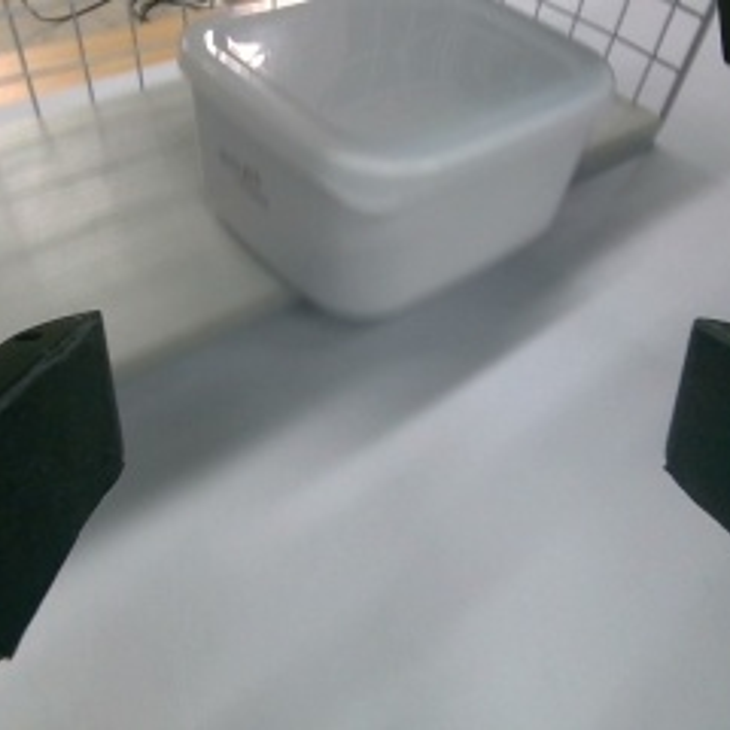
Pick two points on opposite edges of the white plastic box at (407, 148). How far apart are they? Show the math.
Real size ≈ 13.6 cm
Opposite edges: (206, 182), (605, 115)
Size in pixels = sqrt((605 - 206)^2 + (182 - 115)^2) = 405 px
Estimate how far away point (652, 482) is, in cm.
21.0
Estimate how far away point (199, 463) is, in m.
0.20
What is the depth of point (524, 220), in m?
0.23
